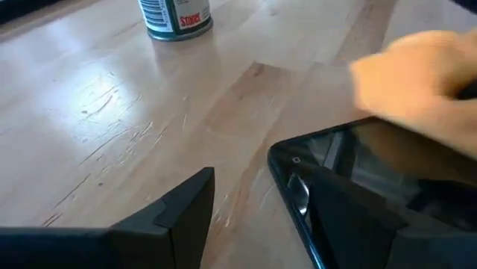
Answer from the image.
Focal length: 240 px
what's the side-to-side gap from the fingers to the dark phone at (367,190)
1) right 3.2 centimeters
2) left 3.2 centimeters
1
